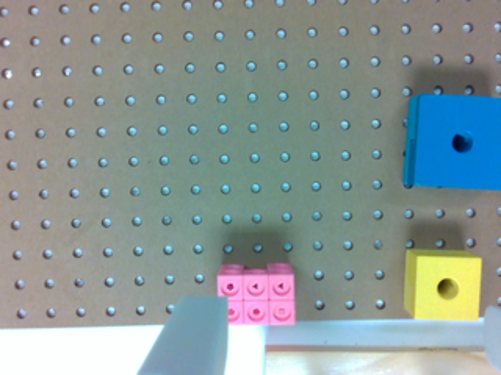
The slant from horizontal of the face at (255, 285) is 1°.
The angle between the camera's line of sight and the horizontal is 87°.
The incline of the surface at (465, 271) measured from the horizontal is 10°.
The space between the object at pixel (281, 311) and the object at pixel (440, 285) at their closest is 3.6 inches.
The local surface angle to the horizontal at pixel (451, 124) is 3°.
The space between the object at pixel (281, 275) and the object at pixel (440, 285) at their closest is 3.7 inches.
